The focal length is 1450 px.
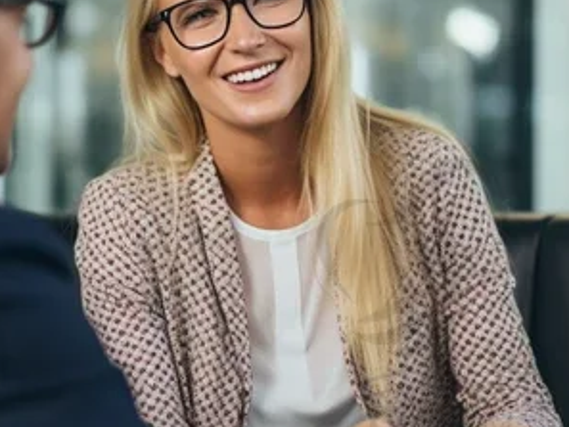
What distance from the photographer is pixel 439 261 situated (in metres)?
1.91

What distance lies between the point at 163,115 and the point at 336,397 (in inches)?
18.7

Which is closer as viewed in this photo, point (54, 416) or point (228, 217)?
point (54, 416)

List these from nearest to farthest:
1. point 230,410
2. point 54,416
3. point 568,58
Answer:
point 54,416
point 230,410
point 568,58

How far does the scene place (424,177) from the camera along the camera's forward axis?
6.32 feet

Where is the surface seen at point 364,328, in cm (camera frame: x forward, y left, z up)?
(187, -10, -15)

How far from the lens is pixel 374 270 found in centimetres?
188

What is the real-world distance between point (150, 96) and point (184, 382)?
1.38ft

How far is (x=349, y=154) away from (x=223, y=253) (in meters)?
0.21

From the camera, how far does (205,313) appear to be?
187 centimetres

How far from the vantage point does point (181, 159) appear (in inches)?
78.9

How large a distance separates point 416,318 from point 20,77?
0.98 metres

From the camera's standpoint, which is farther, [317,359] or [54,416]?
[317,359]

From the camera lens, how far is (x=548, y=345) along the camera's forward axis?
2.22m

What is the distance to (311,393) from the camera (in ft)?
6.18

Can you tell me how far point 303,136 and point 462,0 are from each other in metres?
3.34

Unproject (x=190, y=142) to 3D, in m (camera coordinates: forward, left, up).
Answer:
(2.03, 0.13, 0.10)

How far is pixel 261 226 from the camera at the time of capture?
1.97 metres

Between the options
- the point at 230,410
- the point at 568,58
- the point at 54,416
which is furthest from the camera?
the point at 568,58

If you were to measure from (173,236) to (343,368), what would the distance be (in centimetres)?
28

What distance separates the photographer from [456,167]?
1.94 meters

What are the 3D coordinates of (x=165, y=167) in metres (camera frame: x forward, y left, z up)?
(1.99, 0.16, 0.06)

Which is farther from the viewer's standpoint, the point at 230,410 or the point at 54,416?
the point at 230,410
